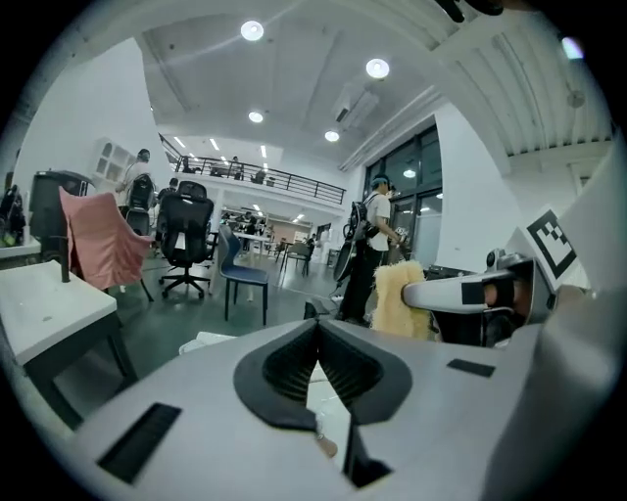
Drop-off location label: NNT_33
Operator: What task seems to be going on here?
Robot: A gripper seems to be handling a fuzzy yellow item, though the exact task isn't clear.
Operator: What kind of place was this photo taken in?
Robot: A large indoor workspace with an upper level
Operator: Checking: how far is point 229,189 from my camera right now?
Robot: 4.61 m
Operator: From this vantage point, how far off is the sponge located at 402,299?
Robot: 0.13 m
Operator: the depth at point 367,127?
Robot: 3.45 m
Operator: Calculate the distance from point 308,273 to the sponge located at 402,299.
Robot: 3.42 m
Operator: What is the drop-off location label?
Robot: The drop-off location label is NNT_33.
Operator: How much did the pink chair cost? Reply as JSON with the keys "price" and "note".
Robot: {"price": null, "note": "The photo doesn't show what the pink chair cost, so I can't tell."}
